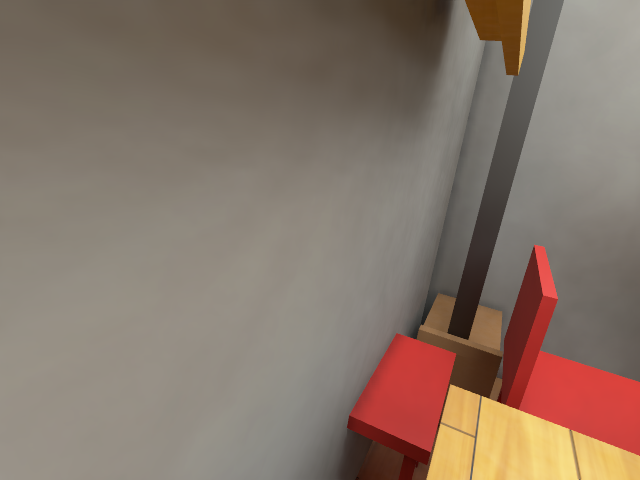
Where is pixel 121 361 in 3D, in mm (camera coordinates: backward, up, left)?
(-249, -79, 130)

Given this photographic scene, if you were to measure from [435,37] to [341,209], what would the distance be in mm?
498

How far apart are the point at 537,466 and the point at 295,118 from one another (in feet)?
1.797

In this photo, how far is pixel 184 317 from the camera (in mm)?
295

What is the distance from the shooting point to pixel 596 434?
97.0cm

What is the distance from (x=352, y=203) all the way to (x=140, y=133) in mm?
391

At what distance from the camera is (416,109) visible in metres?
0.797

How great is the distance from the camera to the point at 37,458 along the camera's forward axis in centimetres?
21.2

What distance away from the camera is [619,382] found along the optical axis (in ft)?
3.908

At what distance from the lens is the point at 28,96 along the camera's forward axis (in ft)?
0.546

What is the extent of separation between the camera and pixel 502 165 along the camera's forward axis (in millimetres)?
1268

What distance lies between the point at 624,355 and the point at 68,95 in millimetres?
2101

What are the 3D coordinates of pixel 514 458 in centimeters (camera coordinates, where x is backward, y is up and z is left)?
(-52.3, -29.9, -26.6)

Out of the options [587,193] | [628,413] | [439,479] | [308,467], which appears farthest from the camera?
[587,193]

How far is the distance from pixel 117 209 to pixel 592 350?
2.025 meters

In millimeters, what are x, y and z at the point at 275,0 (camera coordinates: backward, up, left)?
(-301, 189, 35)

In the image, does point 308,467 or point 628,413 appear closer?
point 308,467

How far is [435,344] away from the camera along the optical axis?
1457 millimetres

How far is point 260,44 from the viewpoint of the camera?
297 millimetres

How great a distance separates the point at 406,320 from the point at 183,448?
4.015ft

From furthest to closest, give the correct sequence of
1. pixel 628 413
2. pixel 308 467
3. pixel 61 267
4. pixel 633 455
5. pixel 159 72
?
pixel 628 413 → pixel 308 467 → pixel 633 455 → pixel 159 72 → pixel 61 267

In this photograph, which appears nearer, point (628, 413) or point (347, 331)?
point (347, 331)

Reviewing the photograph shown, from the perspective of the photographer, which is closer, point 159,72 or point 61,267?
point 61,267
